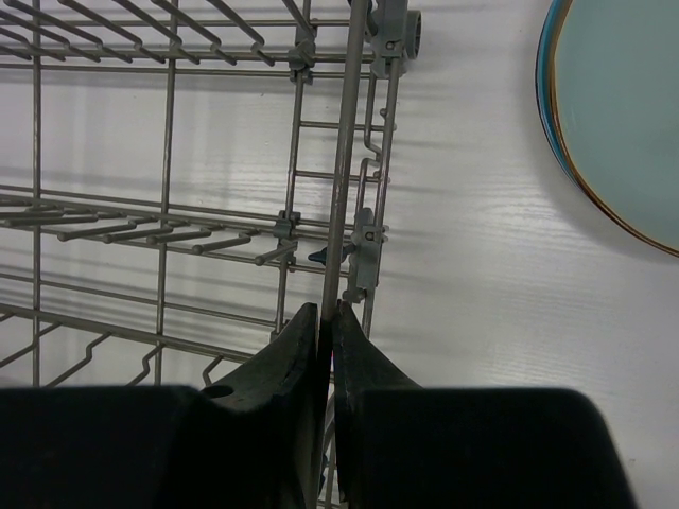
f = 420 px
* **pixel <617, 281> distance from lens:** 247 mm
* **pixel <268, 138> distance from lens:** 291 mm
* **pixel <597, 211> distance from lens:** 246 mm
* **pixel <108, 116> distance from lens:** 321 mm
